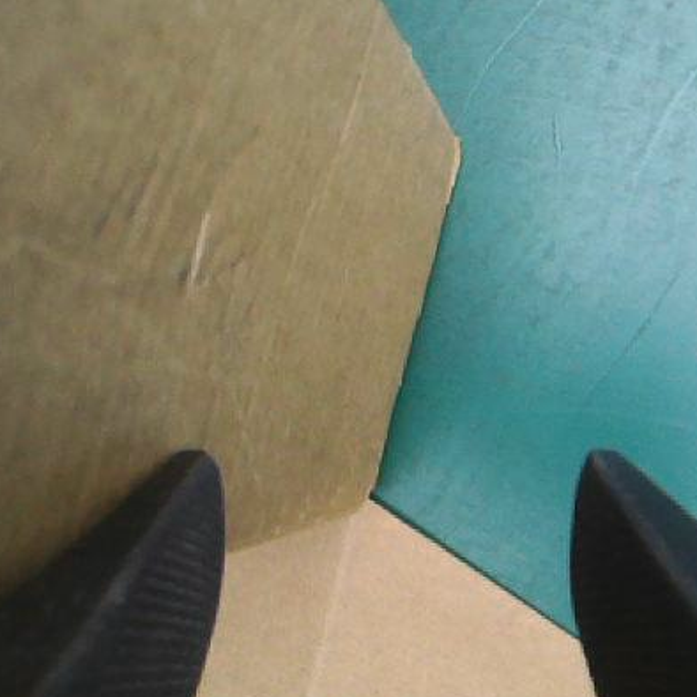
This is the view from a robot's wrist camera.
**Question:** How far should I advance the hand so its fingertips are level with the flat board located at (402, 664)? Roughly is fine. Answer in a sentence.
**Answer:** Ignoring sideways offset, the flat board located at (402, 664) is ahead of the fingertips along the gripper's axis by 8 centimetres.

**Question:** What's the left-right and up-down distance between where the gripper is pointing and the flat board located at (402, 664)? Roughly is fine. Answer in a sentence.
**Answer:** The alignment correction needed for the flat board located at (402, 664) in the tool frame is 0 centimetres to the right and 10 centimetres down.

